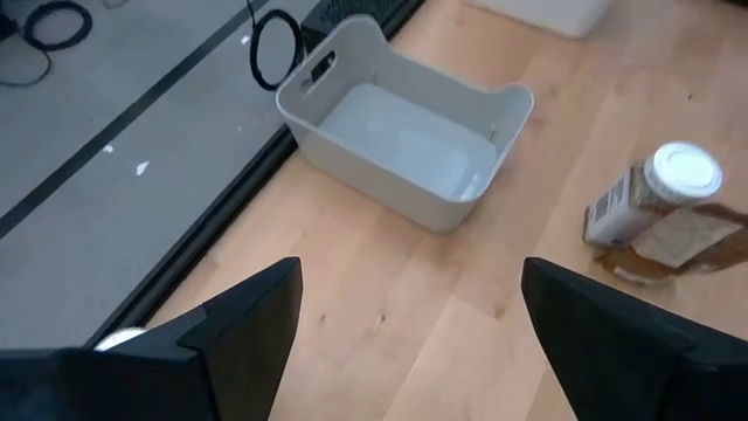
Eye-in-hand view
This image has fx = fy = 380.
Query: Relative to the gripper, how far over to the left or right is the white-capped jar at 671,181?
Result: 18.9 cm to the right
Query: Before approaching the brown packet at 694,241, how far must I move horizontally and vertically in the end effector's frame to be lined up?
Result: 21.3 cm to the right / 5.3 cm down
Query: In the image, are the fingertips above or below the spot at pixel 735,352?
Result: above
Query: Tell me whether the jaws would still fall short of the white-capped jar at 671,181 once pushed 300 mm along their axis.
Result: no
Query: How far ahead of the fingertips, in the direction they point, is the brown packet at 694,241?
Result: 14.6 cm
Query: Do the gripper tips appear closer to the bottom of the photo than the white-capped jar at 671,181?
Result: yes
